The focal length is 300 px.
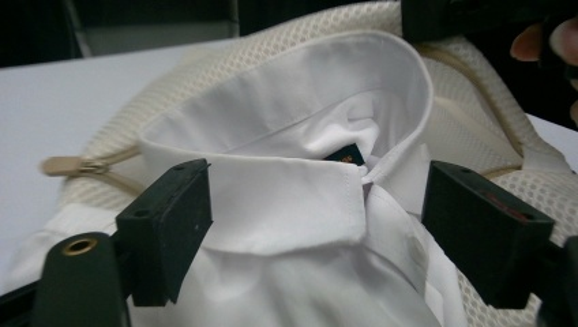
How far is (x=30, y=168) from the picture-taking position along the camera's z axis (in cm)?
22.1

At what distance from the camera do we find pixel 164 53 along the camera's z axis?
1.406ft

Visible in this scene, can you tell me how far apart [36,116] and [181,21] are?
140.7cm

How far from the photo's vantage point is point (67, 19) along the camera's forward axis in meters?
1.272

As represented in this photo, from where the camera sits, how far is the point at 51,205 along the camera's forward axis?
195 millimetres

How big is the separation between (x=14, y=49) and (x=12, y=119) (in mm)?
1691

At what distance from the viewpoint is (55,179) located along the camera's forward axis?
0.706ft

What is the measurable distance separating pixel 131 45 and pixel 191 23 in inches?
12.26

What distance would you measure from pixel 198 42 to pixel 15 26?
833 mm

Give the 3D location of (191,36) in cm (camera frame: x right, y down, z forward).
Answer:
(-50.5, -66.1, 152.3)

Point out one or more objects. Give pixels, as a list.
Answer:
- folded collar (293,198)

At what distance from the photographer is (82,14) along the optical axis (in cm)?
126.5

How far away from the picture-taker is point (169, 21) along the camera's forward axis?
4.749 ft

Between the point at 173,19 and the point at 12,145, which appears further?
the point at 173,19

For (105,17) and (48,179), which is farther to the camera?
(105,17)

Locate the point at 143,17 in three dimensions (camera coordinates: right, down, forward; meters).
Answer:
(-0.688, -0.695, 1.389)

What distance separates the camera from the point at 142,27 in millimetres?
1402

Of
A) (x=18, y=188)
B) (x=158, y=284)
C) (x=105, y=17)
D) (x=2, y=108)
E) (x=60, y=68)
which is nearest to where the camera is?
(x=158, y=284)
